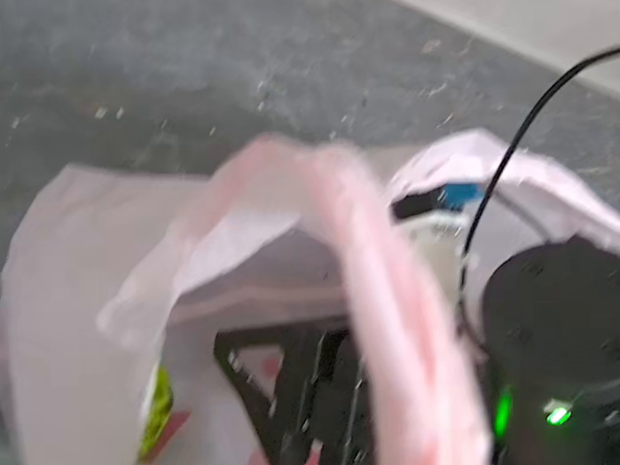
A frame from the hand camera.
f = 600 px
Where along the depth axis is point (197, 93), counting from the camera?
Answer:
Roughly 52.5 centimeters.
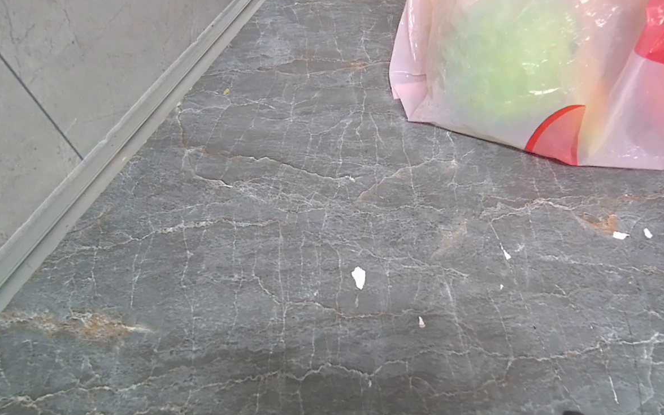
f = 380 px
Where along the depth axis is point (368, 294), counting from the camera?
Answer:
Roughly 16.9 centimeters.
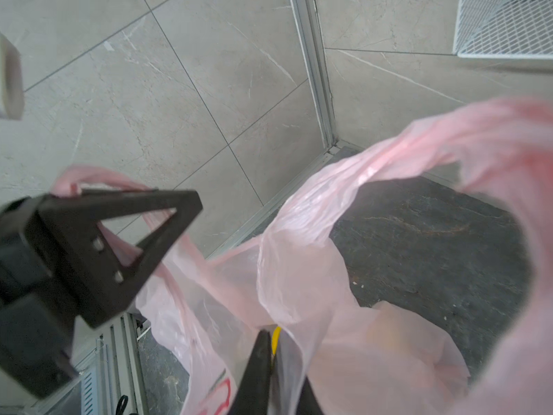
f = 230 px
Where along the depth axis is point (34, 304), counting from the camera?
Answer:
Roughly 9.4 centimeters.
